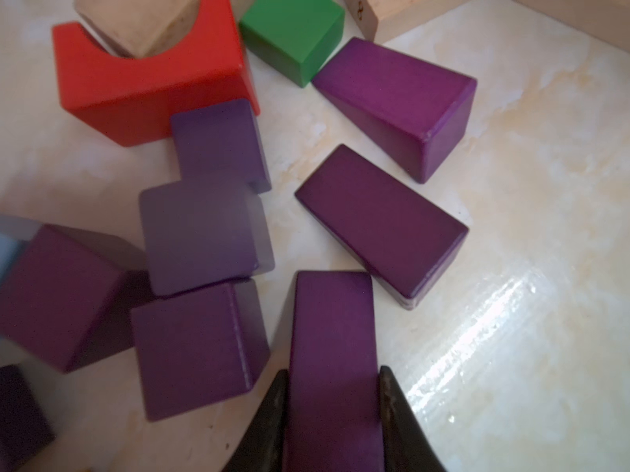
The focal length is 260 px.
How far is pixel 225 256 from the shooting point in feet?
0.256

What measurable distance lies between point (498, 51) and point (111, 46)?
155 millimetres

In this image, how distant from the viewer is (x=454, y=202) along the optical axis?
0.353 ft

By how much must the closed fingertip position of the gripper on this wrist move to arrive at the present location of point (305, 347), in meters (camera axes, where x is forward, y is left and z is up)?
(-0.006, 0.008, 0.013)

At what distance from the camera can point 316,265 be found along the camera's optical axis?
10.6cm

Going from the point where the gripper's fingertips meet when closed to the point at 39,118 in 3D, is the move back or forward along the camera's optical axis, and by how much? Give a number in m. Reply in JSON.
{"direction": "forward", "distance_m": 0.018}

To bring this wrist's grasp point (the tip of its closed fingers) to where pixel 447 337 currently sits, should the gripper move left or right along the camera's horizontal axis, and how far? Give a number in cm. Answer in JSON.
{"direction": "right", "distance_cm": 4.7}

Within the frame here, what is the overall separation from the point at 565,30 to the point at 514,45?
1.04 inches

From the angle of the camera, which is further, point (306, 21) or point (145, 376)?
point (306, 21)

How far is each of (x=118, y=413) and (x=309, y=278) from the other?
0.083 metres

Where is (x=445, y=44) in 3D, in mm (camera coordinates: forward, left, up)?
(115, -59, 82)

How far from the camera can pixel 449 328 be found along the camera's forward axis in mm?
102

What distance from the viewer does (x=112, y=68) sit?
8.6 centimetres

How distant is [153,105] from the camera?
92mm

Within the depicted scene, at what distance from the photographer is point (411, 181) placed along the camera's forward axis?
0.357 feet

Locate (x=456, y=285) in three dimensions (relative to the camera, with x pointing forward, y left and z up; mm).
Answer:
(104, -57, -19)

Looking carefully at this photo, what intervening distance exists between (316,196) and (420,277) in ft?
0.155

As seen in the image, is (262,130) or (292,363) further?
(262,130)

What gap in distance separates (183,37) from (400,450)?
0.433 ft

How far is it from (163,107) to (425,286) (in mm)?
105

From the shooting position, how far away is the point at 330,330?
0.092m

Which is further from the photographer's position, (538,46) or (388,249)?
(538,46)

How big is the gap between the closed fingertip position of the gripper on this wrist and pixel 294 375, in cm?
1.5

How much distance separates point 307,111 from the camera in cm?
11.3

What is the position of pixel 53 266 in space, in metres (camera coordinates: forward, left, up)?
(0.078, 0.073, -0.008)
